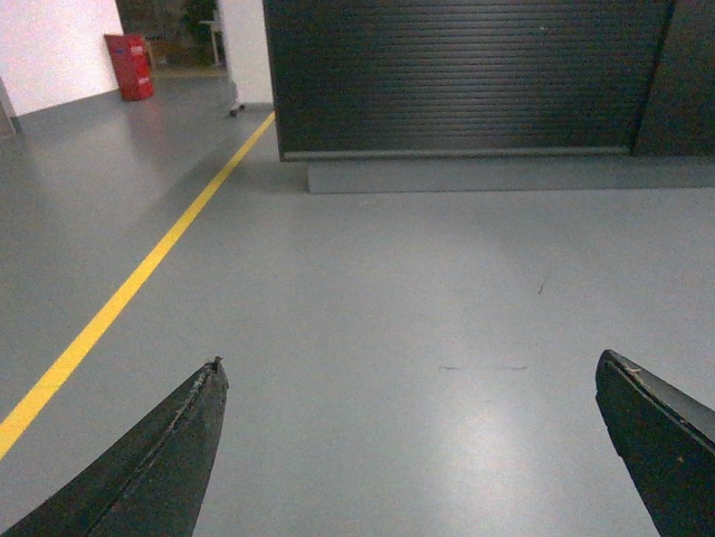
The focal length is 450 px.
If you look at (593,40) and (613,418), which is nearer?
(613,418)

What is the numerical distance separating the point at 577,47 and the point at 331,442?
4.795 feet

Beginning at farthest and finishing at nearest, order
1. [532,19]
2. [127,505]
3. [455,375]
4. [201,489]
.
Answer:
[532,19] → [455,375] → [201,489] → [127,505]

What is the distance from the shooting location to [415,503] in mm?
680

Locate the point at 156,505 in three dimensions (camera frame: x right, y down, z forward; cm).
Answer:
(-3.5, 3.8, 7.4)

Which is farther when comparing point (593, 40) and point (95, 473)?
point (593, 40)

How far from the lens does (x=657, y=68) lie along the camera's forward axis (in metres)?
1.495

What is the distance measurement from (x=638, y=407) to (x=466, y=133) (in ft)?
5.385

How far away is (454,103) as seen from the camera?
155.4 cm

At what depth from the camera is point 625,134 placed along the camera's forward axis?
161.2 cm

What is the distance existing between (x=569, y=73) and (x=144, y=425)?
69.18 inches

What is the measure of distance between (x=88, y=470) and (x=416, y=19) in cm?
161.4

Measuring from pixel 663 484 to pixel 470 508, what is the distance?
67.1 cm

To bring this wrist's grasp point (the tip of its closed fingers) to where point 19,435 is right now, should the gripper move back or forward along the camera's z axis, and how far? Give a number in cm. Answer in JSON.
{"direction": "forward", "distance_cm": 69.6}

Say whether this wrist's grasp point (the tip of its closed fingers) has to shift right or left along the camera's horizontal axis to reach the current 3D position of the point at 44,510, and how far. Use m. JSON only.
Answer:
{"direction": "left", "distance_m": 0.055}

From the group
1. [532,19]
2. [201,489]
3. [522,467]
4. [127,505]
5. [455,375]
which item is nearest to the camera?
[127,505]

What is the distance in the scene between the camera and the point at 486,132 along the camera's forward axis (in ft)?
5.258

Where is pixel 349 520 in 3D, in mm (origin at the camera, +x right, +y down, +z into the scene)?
(-29, 361, 665)

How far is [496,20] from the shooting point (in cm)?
142.8

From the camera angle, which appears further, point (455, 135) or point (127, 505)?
point (455, 135)

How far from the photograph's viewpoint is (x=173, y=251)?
1431mm

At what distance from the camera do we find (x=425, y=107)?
1.559 metres

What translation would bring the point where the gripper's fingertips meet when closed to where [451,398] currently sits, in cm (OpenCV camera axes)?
(15.2, 21.1, 77.0)

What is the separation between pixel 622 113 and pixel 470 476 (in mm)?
1446

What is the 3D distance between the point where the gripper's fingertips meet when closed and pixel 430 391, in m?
0.821

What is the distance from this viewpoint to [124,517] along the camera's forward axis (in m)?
0.066

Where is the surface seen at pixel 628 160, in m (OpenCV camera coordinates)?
(0.993, -0.452, 1.710)
